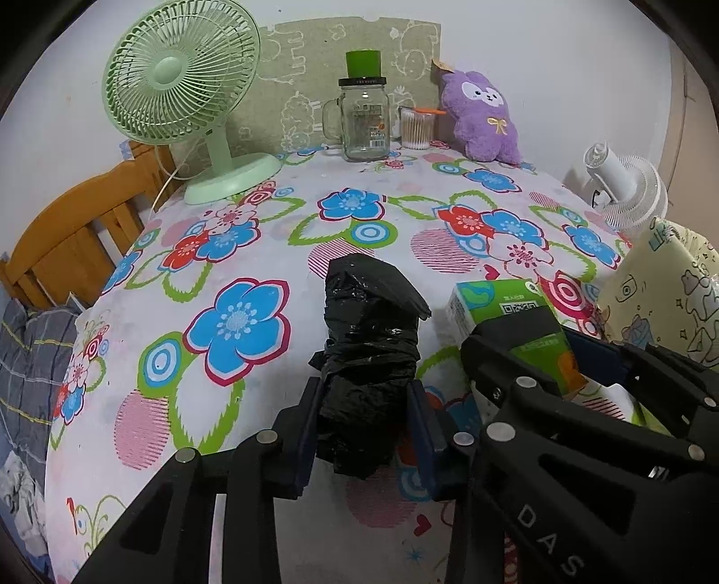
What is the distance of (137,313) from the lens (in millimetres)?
192

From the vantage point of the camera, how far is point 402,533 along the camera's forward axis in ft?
0.309

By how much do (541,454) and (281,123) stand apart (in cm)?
57.9

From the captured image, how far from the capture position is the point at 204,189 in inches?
13.21

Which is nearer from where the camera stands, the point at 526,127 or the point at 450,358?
the point at 450,358

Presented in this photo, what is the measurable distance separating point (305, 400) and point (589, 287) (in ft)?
0.818

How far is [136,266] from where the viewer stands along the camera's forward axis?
0.808 feet

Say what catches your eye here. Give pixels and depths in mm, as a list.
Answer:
- black plastic-bag roll [369, 360]: 121 mm

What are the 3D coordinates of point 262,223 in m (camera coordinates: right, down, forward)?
(-0.106, -0.096, 0.270)

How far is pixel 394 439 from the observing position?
110mm

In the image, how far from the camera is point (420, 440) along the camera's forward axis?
8.3cm

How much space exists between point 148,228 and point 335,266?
0.374m

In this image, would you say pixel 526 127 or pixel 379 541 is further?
pixel 526 127

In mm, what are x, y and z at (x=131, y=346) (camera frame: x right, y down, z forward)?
(-190, 27, 168)

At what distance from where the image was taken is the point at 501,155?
1.282 ft

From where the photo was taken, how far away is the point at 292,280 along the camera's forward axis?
205 millimetres

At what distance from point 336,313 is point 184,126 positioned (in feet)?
1.068

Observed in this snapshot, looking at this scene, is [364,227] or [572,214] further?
[572,214]
